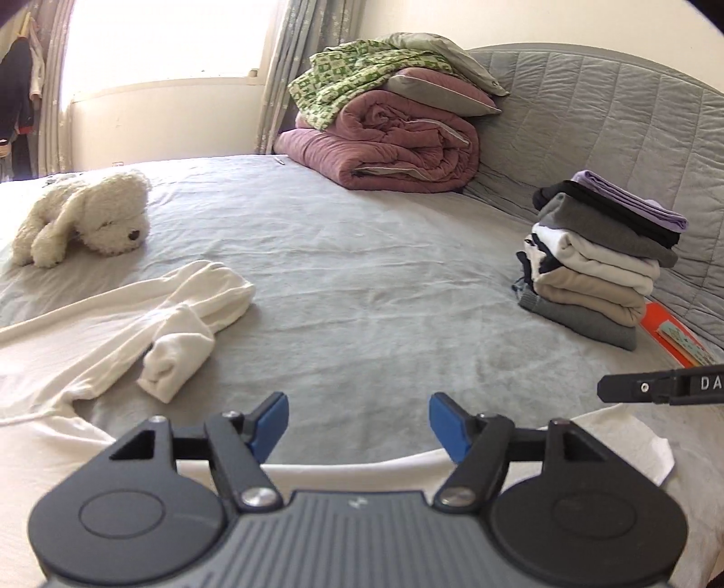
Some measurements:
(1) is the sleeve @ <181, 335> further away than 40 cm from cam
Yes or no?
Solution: no
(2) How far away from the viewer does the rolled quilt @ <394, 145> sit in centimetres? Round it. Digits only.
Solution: 88
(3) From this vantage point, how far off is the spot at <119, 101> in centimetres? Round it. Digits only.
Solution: 149
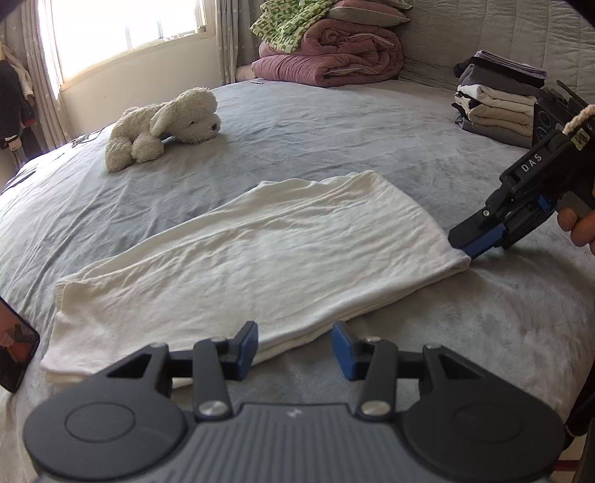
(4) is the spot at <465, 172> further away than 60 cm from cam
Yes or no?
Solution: no
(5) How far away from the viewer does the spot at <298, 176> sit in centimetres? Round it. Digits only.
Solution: 35
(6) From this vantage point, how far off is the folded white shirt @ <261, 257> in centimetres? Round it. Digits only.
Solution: 22
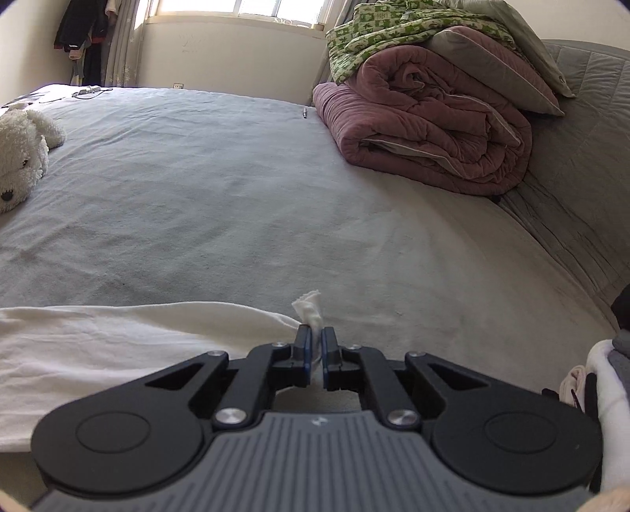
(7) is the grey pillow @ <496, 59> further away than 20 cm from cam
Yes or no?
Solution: yes
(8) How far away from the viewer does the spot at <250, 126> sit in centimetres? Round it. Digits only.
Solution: 64
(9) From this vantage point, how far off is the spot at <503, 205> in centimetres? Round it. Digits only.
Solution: 63
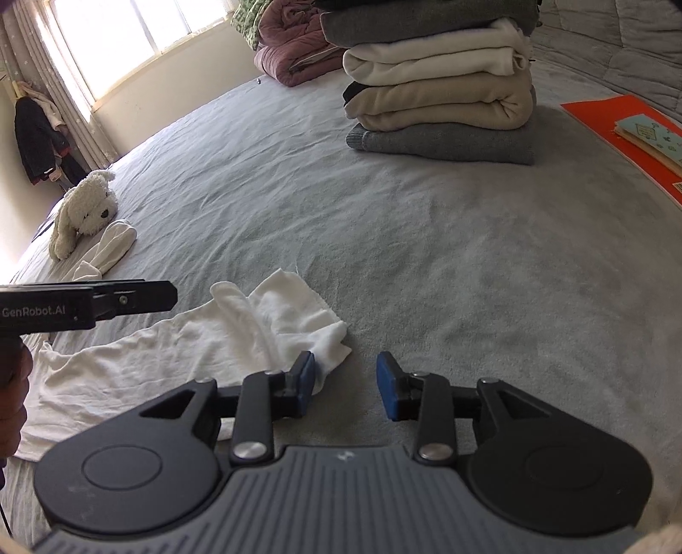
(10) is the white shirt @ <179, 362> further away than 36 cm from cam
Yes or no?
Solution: no
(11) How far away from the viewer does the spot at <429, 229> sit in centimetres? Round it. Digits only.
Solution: 22
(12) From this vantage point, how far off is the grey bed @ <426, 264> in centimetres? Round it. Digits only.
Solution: 20
